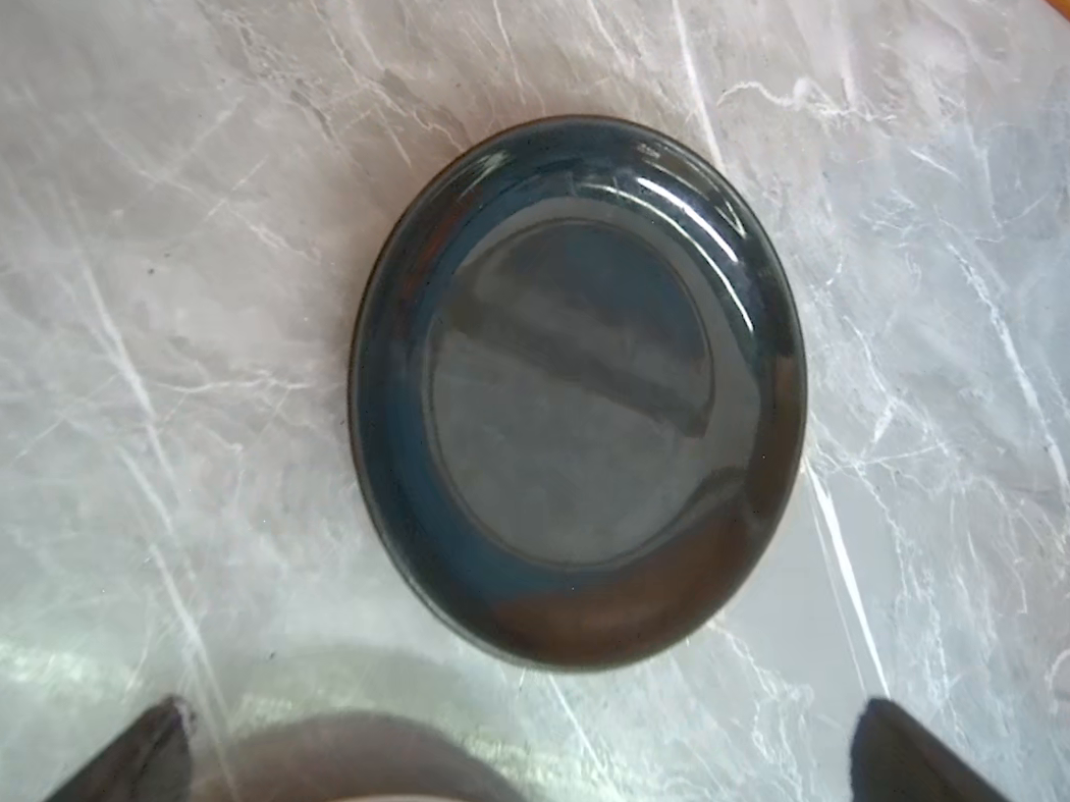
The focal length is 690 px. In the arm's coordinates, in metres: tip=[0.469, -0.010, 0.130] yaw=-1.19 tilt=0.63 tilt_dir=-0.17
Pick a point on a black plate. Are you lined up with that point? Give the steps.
Black plate: pixel (579, 366)
Spot straight below the gripper: (377, 563)
Gap right in the picture ≈ 0.061 m
Gap up in the picture ≈ 0.054 m
Picture right, in the arm's axes = (cos(yaw), sin(yaw)) = (cos(-1.19), sin(-1.19)) = (0.372, -0.928)
Picture up, in the arm's axes = (-sin(yaw), cos(yaw)) = (0.928, 0.372)
Move = gap right × picture right + gap up × picture up = 0.061 × (0.372, -0.928) + 0.054 × (0.928, 0.372) = (0.073, -0.037) m
New position = tip + move = (0.469, -0.010) + (0.073, -0.037) = (0.542, -0.047) m
Length of the move = √(0.073² + (-0.037)²) = 0.082 m
Lined up (within 0.02 m)? 0.082 ≥ 0.02, so no
